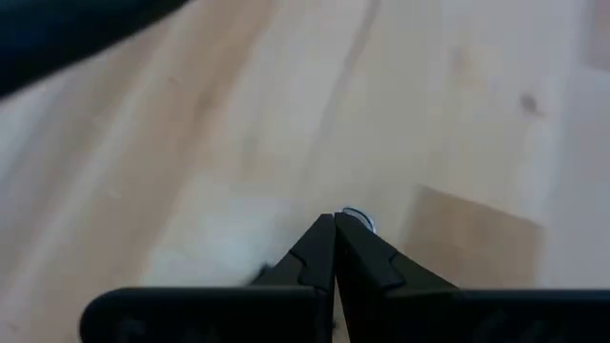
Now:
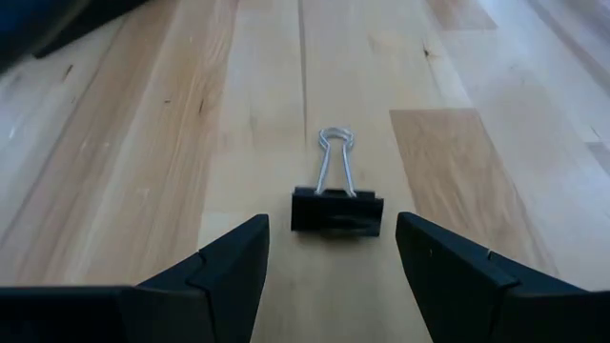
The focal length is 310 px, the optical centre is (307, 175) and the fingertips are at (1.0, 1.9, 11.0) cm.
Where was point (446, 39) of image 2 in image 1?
[577, 84]
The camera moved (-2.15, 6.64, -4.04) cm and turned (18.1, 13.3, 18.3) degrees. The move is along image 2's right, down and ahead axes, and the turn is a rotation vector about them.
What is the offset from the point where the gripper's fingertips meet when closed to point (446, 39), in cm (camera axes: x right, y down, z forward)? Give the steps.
Same point in image 1: (577, 84)
Lens distortion: small
With the camera's turn undone = (577, 84) rotated by (-18.1, -13.3, -18.3) degrees = (440, 135)
Shift in y = 135 - 39 = 96 px
Pixels from centre = 135 - 175 = -40 px
Depth = (focal length × move down - pixels from centre × move ahead) / shift = (310 × 6.64 - (-40) × (-4.04)) / 96 = (2058.4 - 161.6) / 96 = 1896.8 / 96 = 19.8 cm
Right of the camera ≈ 9.0 cm
Down from the camera ≈ -8.8 cm
Offset = (right, down, depth) - fingertips = (9.0, -8.8, 19.8) - (1.0, 1.9, 11.0) = (8.0, -10.7, 8.8) cm
Between the fingers? no
